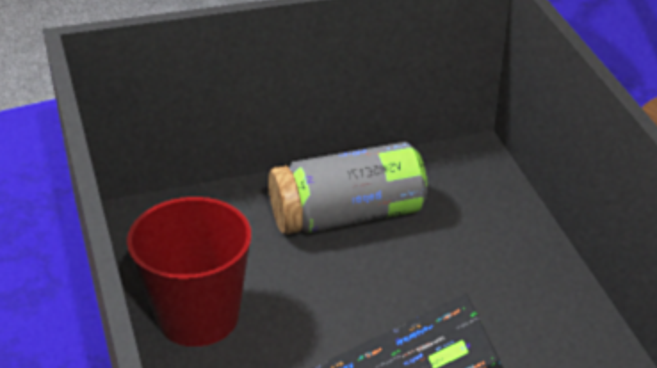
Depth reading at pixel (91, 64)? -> 907 mm
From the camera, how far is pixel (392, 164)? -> 938 mm
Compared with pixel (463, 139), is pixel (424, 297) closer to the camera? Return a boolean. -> true
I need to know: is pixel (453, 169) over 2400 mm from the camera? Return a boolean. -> false
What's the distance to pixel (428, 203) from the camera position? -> 989 mm
